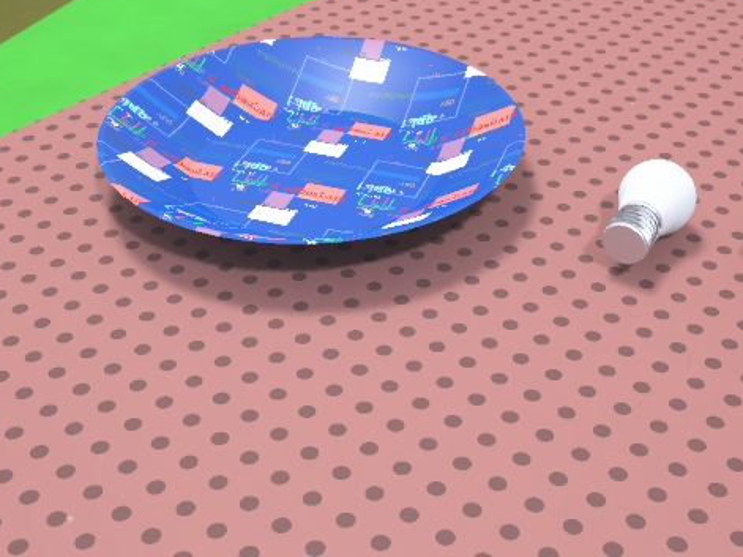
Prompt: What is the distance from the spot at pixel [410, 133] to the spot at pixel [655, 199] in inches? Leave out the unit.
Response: 4.7

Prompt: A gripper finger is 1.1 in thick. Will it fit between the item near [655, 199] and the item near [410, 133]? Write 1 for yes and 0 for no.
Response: 1

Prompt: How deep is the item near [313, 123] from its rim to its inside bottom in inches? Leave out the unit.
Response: 0.8

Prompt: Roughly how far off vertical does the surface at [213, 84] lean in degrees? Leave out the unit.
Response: 57

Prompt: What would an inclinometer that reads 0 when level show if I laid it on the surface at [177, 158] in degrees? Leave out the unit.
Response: 31

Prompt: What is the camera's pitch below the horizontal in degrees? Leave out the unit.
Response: 37

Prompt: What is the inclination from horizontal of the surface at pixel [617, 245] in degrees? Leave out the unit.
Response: 90

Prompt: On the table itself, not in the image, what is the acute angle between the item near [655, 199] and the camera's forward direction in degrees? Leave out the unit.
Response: 31

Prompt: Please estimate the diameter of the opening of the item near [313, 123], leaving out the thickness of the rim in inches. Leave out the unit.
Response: 6.4

